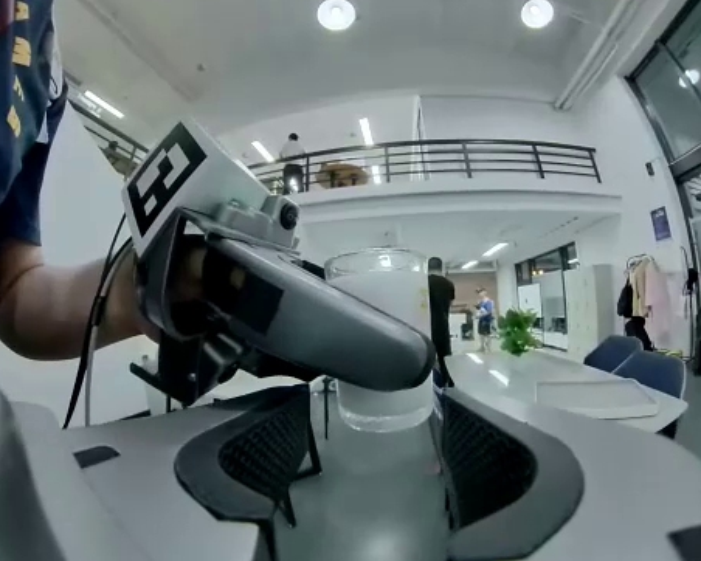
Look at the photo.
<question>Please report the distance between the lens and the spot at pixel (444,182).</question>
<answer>Its depth is about 2.97 meters.</answer>
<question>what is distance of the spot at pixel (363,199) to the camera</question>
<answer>Close to 3.23 meters.</answer>
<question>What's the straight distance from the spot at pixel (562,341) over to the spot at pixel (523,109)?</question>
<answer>Approximately 5.18 meters.</answer>
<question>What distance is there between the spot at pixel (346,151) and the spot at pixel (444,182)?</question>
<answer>Around 1.72 meters, point to point.</answer>
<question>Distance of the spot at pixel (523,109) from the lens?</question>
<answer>The camera is 3.14 meters from the spot at pixel (523,109).</answer>
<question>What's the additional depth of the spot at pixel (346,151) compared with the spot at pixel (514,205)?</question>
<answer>0.79 meters, approximately.</answer>
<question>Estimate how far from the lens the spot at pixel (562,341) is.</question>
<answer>It's about 4.18 meters away.</answer>
